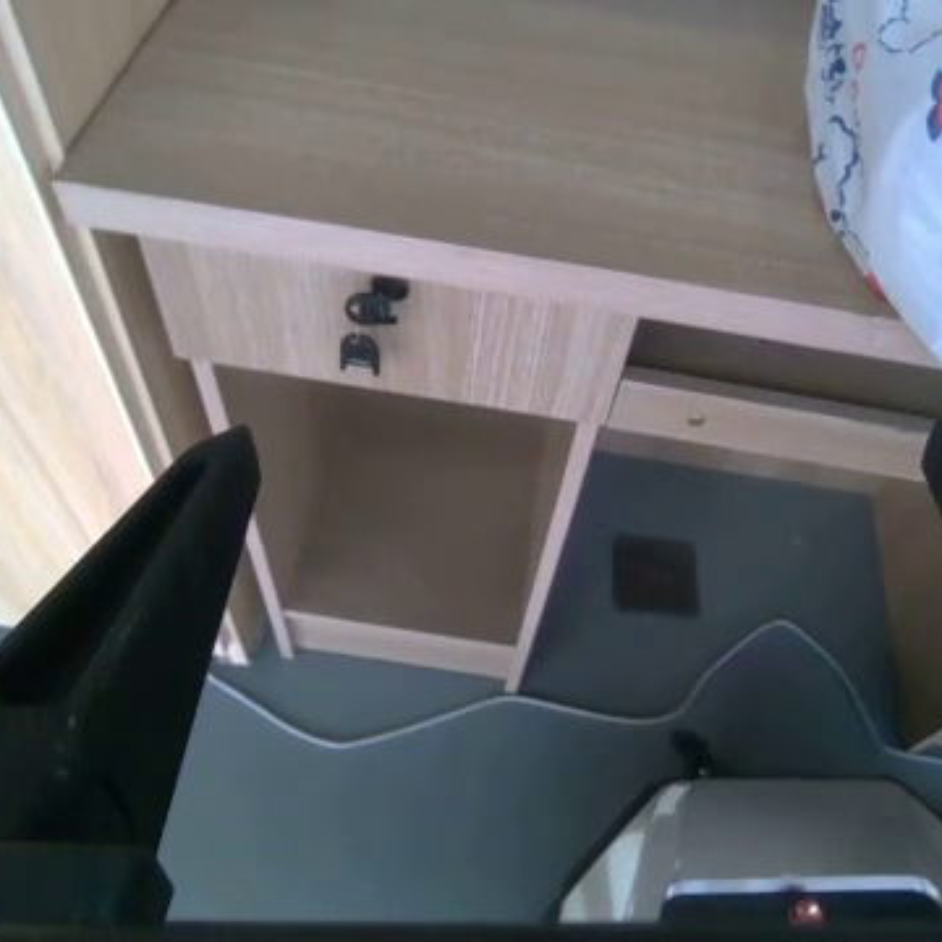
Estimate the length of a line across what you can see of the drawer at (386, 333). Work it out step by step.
Real span ≈ 28.6 cm
Endpoints: (157, 296), (619, 372)
Span in the image = √((619 − 157)² + (372 − 296)²) = 468 px
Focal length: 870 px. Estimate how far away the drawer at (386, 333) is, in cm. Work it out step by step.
Depth = focal length × real span ÷ span in the image = 870 × 28.6 ÷ 468 = 53.2 cm
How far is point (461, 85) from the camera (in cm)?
52.8
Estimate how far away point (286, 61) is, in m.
0.521
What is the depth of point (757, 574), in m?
1.155
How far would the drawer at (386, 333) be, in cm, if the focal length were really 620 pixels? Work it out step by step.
Depth = focal length × real span ÷ span in the image = 620 × 28.6 ÷ 468 = 37.9 cm
